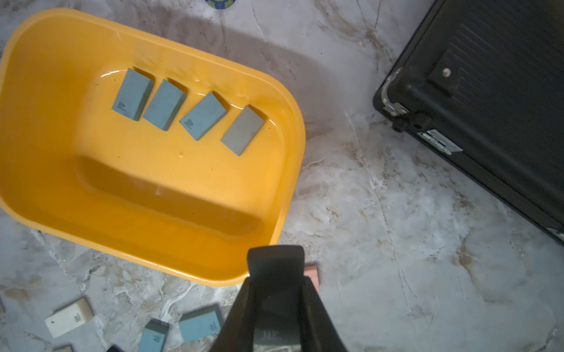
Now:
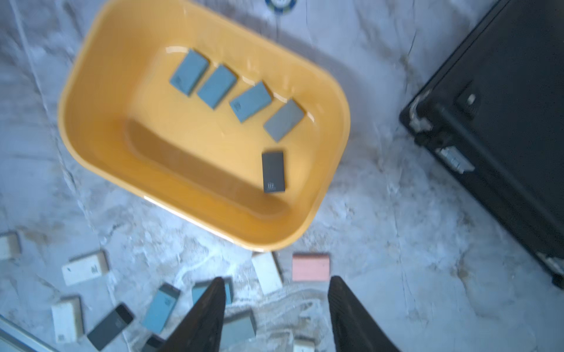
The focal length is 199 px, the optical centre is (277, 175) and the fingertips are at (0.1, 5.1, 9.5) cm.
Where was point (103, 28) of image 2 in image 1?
[16, 69]
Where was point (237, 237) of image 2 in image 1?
[202, 273]
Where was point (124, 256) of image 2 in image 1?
[106, 299]
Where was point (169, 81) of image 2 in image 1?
[113, 108]
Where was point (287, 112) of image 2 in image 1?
[245, 120]
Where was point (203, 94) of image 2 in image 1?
[151, 117]
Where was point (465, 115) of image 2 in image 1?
[442, 92]
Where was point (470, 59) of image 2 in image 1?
[440, 25]
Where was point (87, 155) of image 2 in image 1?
[31, 213]
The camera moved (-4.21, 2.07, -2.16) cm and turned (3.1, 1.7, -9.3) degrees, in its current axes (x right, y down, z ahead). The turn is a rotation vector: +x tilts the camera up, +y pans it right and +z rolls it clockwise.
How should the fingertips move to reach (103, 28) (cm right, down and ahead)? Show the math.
In image 1: (16, 69)
Lens distortion: small
With the camera's turn undone = (16, 69) rotated by (-3.1, -1.7, 9.3) degrees = (29, 38)
Shift in x = 29 - 103 = -74 px
Pixels from centre = 29 - 277 = -248 px
Depth = (focal length × move right - pixels from centre × move ahead) / shift = (199 × (-4.21) - (-248) × (-2.16)) / (-74) = (-837.79 - 535.68) / (-74) = -1373.47 / (-74) = 18.6 cm
Right of the camera ≈ -16.4 cm
Down from the camera ≈ -12.9 cm
From the fingertips = (right, down, depth) - fingertips = (-16.4, -12.9, 18.6) - (0.1, 5.1, 9.5) = (-16.5, -18.0, 9.1) cm
Between the fingers? no
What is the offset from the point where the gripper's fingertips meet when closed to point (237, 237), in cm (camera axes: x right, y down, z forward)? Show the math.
In image 1: (202, 273)
Lens distortion: small
With the camera's turn undone = (202, 273) rotated by (-3.1, -1.7, 9.3) degrees = (177, 273)
Shift in x = 177 - 237 = -60 px
Pixels from centre = 177 - 277 = -100 px
Depth = (focal length × move right - pixels from centre × move ahead) / shift = (199 × (-4.21) - (-100) × (-2.16)) / (-60) = (-837.79 - 216) / (-60) = -1053.79 / (-60) = 17.6 cm
Right of the camera ≈ -3.5 cm
Down from the camera ≈ 5.1 cm
From the fingertips = (right, down, depth) - fingertips = (-3.5, 5.1, 17.6) - (0.1, 5.1, 9.5) = (-3.6, 0.0, 8.1) cm
Between the fingers? no
